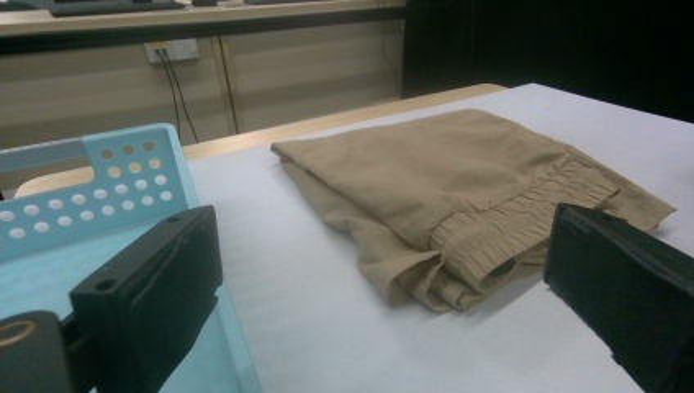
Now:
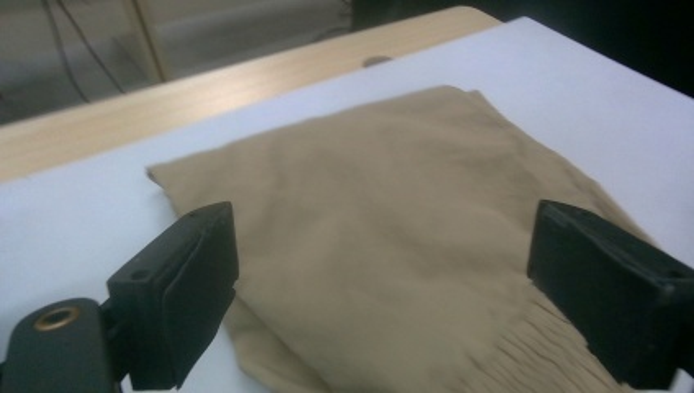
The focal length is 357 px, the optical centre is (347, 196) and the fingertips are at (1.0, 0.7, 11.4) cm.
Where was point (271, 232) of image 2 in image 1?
[346, 166]
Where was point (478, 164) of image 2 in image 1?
[485, 141]
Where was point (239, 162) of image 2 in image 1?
[326, 143]
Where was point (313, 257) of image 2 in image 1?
[372, 174]
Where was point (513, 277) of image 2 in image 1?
[506, 187]
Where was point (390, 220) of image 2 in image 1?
[422, 165]
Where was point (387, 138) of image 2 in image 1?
[421, 132]
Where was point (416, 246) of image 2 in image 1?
[439, 175]
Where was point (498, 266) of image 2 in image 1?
[495, 182]
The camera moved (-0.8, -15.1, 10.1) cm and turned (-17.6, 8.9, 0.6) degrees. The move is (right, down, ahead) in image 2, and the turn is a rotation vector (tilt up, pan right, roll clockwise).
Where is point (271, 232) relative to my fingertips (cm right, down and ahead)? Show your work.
Same point in image 1: (346, 166)
Lens distortion: small
Corrected for the turn = (346, 166) rotated by (17.6, -8.9, -0.6) degrees = (286, 48)
Disparity in y = 48 − 232 = -184 px
Pixels from centre = 48 − 196 = -148 px
Depth = (focal length × move down − pixels from centre × move ahead) ÷ disparity = (357 × (-15.1) − (-148) × 10.1) ÷ (-184) = (-5390.7 − (-1494.8)) ÷ (-184) = -3895.9 ÷ (-184) = 21.2 cm
Right of the camera = (x − centre x) × depth ÷ focal length = (271 − 347) × 21.2 ÷ 357 = -4.5 cm
Down from the camera = (y − centre y) × depth ÷ focal length = (232 − 196) × 21.2 ÷ 357 = 2.1 cm
From the fingertips = (right, down, depth) − fingertips = (-4.5, 2.1, 21.2) − (1.0, 0.7, 11.4) = (-5.5, 1.4, 9.8) cm
Between the fingers? no
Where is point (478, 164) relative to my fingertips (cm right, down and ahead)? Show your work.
Same point in image 1: (485, 141)
Lens distortion: small
Corrected for the turn = (485, 141) rotated by (17.6, -8.9, -0.6) degrees = (433, 24)
Disparity in y = 24 − 164 = -140 px
Pixels from centre = 24 − 196 = -172 px
Depth = (focal length × move down − pixels from centre × move ahead) ÷ disparity = (357 × (-15.1) − (-172) × 10.1) ÷ (-140) = (-5390.7 − (-1737.2)) ÷ (-140) = -3653.5 ÷ (-140) = 26.1 cm
Right of the camera = (x − centre x) × depth ÷ focal length = (478 − 347) × 26.1 ÷ 357 = 9.6 cm
Down from the camera = (y − centre y) × depth ÷ focal length = (164 − 196) × 26.1 ÷ 357 = -2.3 cm
From the fingertips = (right, down, depth) − fingertips = (9.6, -2.3, 26.1) − (1.0, 0.7, 11.4) = (8.6, -3.0, 14.7) cm
Between the fingers? no
